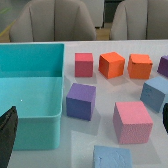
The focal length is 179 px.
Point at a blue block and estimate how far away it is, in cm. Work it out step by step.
Position in the image: (158, 93)
Opposite edges: (150, 109), (165, 79)
Size in pixels = sqrt((165 - 150)^2 + (109 - 79)^2) = 34 px
Physical size: about 8.5 cm
Distance from the camera = focal length * physical size / size in pixels = 179 * 8.5 / 34 = 44.8 cm
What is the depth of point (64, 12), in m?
1.036
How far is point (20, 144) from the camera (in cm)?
34.1
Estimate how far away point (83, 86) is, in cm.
43.1
